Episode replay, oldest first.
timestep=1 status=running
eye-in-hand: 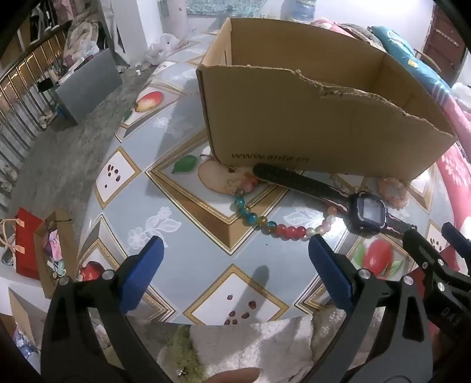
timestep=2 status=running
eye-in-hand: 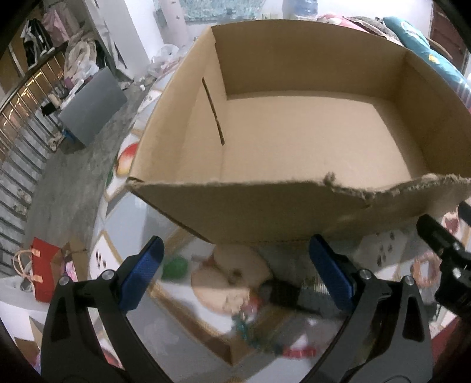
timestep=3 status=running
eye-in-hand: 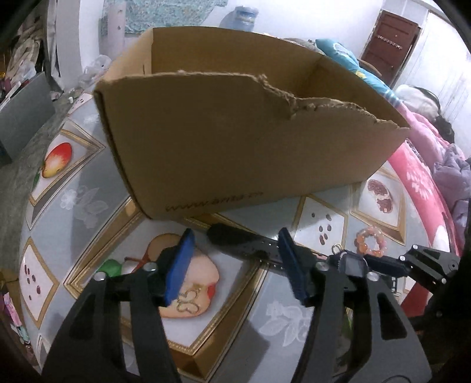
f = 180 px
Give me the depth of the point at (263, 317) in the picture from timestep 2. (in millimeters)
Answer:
117
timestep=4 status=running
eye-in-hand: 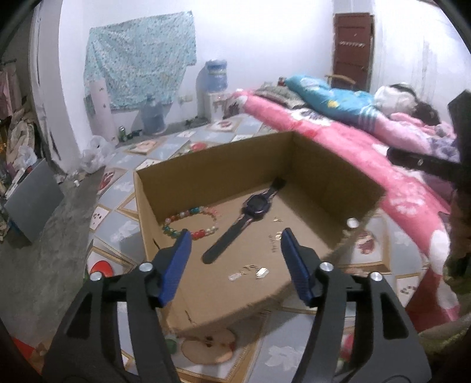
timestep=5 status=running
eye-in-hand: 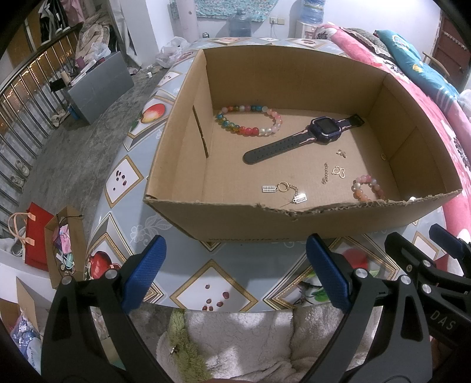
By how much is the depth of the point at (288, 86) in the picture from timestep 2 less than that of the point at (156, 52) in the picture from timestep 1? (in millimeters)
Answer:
968
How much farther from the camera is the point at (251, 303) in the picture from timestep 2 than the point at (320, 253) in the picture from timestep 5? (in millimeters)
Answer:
37
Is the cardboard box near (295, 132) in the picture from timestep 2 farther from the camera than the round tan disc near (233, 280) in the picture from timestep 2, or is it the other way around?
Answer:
cardboard box
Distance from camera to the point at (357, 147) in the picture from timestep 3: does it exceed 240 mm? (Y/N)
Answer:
N
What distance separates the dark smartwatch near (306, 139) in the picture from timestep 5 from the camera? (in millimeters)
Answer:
236
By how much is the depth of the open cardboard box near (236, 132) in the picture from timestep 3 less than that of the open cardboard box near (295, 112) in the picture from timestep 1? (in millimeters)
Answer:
36
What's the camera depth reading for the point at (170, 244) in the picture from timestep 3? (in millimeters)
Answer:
126
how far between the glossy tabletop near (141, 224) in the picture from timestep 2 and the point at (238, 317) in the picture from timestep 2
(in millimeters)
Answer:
130
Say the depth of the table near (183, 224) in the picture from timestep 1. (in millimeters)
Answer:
164
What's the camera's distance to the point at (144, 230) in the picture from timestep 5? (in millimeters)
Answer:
194
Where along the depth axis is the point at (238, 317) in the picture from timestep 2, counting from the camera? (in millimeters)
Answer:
119
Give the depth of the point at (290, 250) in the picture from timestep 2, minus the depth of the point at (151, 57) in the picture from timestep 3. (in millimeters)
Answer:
-40
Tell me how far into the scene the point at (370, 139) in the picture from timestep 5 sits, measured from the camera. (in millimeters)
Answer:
240
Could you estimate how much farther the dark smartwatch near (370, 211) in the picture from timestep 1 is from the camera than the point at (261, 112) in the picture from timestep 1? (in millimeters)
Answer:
30
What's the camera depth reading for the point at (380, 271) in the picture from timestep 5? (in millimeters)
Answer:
153
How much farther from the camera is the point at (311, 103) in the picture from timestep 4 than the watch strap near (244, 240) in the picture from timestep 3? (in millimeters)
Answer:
607
